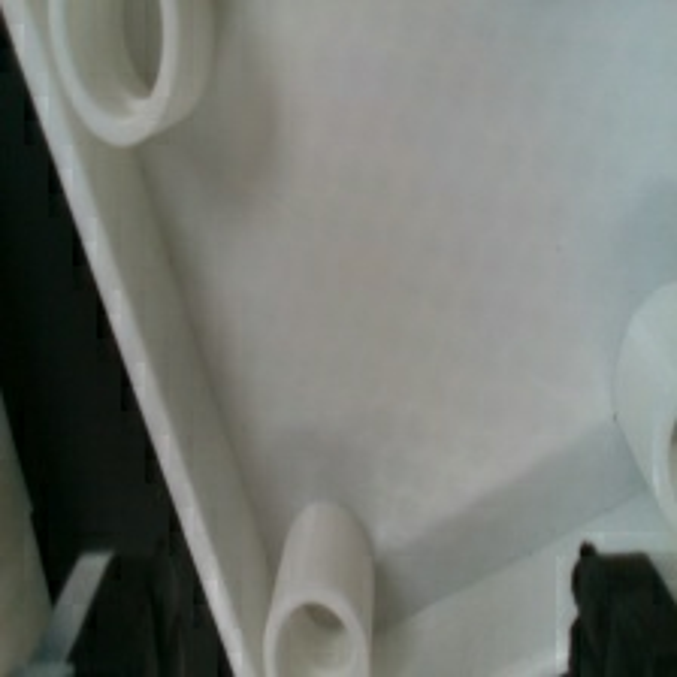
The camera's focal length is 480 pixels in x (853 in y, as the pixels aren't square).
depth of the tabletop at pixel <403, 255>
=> Close to 146 millimeters.
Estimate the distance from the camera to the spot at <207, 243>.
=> Maybe 151 millimeters.
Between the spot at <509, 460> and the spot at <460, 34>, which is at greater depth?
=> My answer is the spot at <509, 460>.
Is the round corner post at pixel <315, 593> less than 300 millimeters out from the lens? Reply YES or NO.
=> YES.
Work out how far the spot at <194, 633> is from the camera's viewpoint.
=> Depth: 183 millimeters.
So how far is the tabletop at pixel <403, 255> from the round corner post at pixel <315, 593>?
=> They're about 63 millimeters apart.
